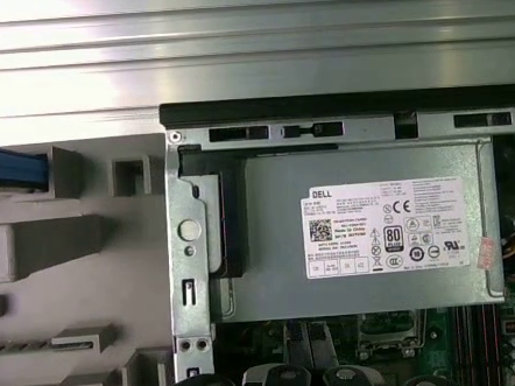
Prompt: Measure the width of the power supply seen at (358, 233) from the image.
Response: 7.8 cm

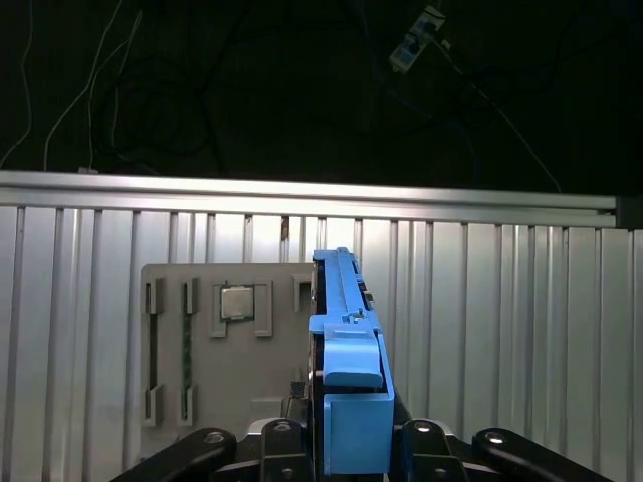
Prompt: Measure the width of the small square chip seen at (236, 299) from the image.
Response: 3.2 cm

